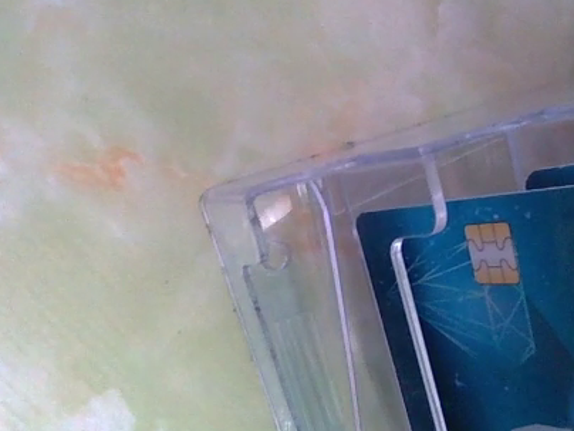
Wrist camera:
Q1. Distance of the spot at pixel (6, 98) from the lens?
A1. 11.8 centimeters.

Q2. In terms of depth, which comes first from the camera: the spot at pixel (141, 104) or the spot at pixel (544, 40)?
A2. The spot at pixel (141, 104).

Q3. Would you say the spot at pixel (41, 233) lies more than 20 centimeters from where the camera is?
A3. No.

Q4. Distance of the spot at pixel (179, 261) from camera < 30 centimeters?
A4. Yes.

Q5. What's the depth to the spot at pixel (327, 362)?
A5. 13.7 centimeters.

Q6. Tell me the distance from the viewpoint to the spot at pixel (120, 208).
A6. 12.4 centimeters.

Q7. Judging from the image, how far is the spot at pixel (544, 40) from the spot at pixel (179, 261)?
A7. 11.0 centimeters.

